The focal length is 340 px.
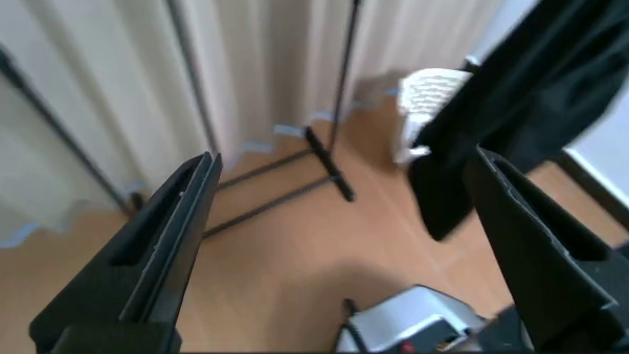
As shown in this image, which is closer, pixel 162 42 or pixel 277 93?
pixel 162 42

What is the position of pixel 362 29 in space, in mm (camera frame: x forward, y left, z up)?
(1206, -171, 521)

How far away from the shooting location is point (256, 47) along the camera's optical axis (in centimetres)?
103.3

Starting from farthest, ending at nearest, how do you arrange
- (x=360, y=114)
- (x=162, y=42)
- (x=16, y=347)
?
1. (x=360, y=114)
2. (x=16, y=347)
3. (x=162, y=42)

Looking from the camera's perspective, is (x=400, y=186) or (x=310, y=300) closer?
(x=310, y=300)

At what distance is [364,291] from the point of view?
1209 millimetres

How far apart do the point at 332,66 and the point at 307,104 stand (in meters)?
0.178

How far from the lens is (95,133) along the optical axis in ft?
3.382

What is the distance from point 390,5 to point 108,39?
907mm

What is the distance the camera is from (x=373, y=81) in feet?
5.004

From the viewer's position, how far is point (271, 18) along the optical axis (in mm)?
1042

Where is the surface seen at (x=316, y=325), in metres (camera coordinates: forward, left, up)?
(1.145, -0.008, -0.494)

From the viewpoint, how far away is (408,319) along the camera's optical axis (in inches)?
36.71

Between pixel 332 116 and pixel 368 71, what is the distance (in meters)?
0.258

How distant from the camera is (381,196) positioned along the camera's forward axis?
1.405 metres

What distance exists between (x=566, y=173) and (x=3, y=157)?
207.7 cm

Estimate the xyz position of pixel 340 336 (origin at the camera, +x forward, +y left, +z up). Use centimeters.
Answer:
(90.3, -6.9, -42.0)

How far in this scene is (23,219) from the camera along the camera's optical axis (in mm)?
1190

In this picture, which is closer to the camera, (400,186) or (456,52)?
(400,186)

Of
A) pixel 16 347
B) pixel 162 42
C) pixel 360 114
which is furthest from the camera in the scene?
pixel 360 114

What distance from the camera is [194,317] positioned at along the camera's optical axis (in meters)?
1.132

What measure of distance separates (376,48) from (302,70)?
34.7 centimetres

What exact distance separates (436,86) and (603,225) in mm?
900
